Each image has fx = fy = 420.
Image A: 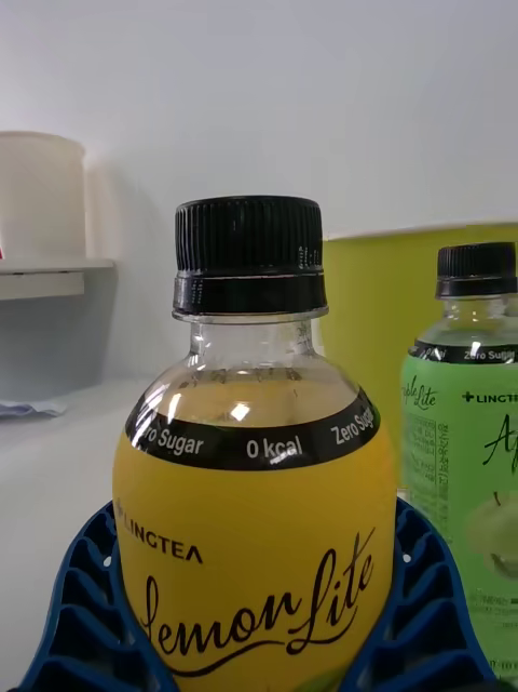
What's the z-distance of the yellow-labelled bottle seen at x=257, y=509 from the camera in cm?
From the lens, the yellow-labelled bottle seen at x=257, y=509 is about 8.0 cm away.
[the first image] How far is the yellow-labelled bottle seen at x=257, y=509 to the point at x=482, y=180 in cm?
The segment joining the yellow-labelled bottle seen at x=257, y=509 and the point at x=482, y=180 has a length of 48.1 cm.
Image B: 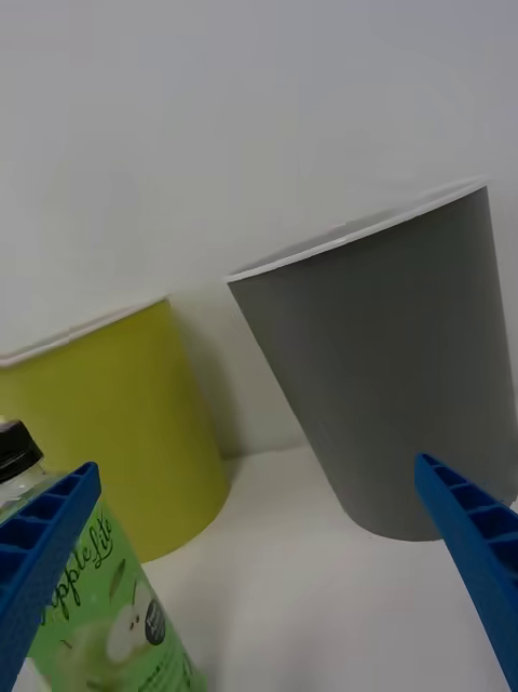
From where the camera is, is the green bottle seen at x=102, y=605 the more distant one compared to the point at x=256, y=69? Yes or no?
No.
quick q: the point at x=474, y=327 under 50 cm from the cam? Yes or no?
Yes.
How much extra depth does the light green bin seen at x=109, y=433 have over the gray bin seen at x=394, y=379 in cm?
The light green bin seen at x=109, y=433 is farther from the camera than the gray bin seen at x=394, y=379 by 10.0 cm.
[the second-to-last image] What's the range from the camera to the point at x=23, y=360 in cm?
The picture puts the point at x=23, y=360 at a depth of 123.3 cm.
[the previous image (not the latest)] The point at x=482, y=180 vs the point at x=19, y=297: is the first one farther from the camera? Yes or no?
No.
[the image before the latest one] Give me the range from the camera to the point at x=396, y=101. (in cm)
Along the camera's viewing axis, the point at x=396, y=101 is 48.6 cm out.
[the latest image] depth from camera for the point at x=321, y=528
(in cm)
The point at x=321, y=528 is at a depth of 36.6 cm.
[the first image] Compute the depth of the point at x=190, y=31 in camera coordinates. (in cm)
The z-distance from the camera to the point at x=190, y=31 is 67.2 cm.
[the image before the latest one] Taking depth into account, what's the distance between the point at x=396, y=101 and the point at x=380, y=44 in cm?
The distance of the point at x=396, y=101 from the point at x=380, y=44 is about 6.9 cm.
